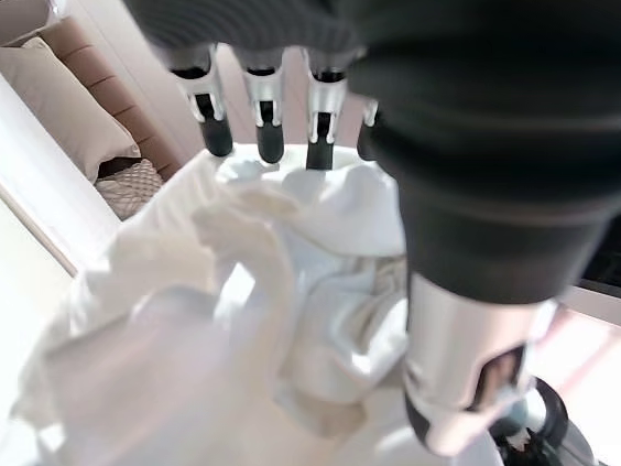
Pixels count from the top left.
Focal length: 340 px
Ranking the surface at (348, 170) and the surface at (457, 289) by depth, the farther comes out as the surface at (348, 170).
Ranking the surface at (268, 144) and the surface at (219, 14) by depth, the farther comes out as the surface at (268, 144).
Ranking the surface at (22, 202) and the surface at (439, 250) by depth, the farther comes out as the surface at (22, 202).
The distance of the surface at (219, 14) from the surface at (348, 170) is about 10.5 cm.
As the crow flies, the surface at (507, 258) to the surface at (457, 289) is 1.3 cm.
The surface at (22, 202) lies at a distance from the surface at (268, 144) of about 95.3 cm.
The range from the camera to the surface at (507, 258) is 6.2 cm.
